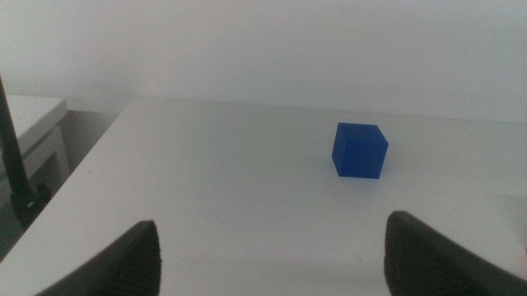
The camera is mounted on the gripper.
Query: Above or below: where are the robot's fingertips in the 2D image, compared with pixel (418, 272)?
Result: Above.
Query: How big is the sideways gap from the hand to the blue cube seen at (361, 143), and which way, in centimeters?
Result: 11.1 centimeters right.
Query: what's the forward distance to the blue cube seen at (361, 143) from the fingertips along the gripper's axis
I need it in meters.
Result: Approximately 0.307 meters.
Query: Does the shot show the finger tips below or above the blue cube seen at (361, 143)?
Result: Below.
